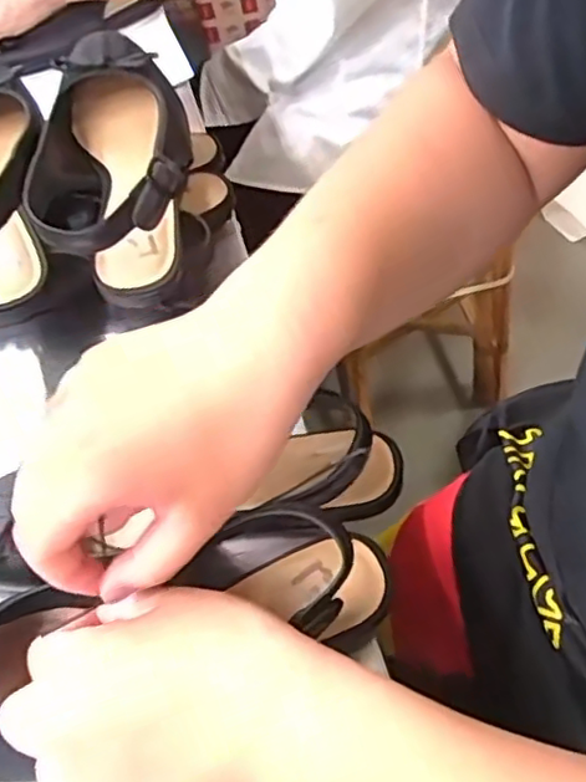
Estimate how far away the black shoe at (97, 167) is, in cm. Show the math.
Edge pixels: (131, 40), (107, 298)
Physical span across the line of sight ~ 18.8 cm
Span in pixels = sqrt((131 - 107)**2 + (298 - 40)**2) = 259 px
Focal length ~ 720 px
Depth = focal length * physical span / span in pixels = 720 * 18.8 / 259 = 52.3 cm
